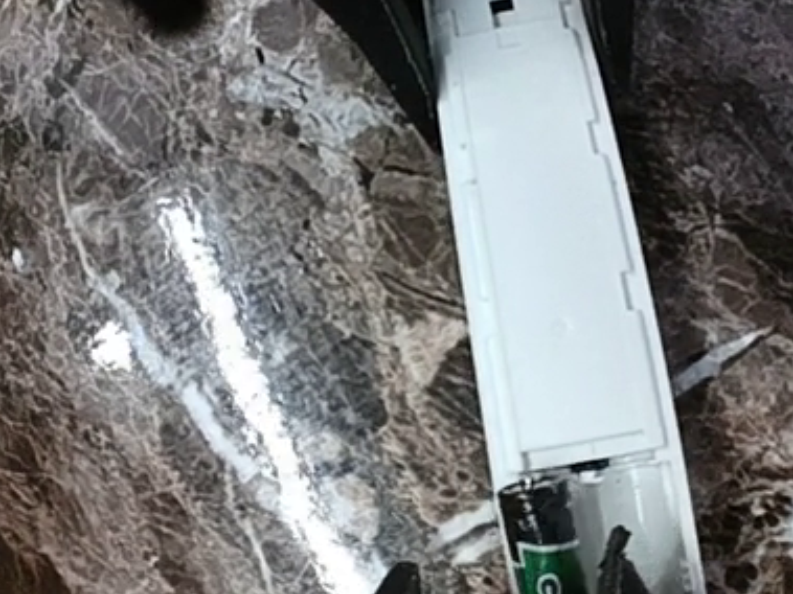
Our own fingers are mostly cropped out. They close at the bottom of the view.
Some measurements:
fingertips to the green battery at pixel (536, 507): 1.4 cm
